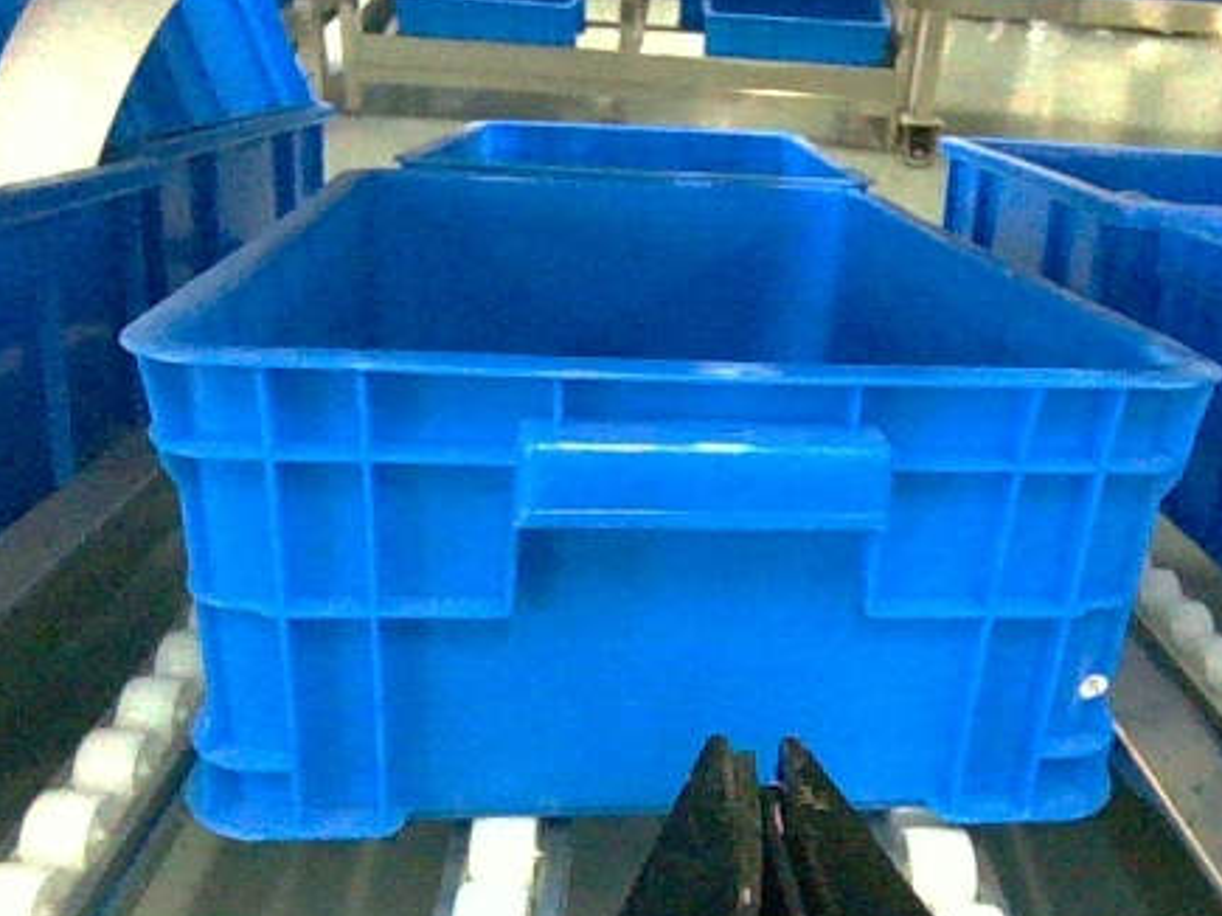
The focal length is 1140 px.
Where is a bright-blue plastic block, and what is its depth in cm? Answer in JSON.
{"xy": [566, 493], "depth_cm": 30.4}
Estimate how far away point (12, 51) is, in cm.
63.1
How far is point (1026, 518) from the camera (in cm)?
33.7
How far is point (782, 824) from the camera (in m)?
0.087
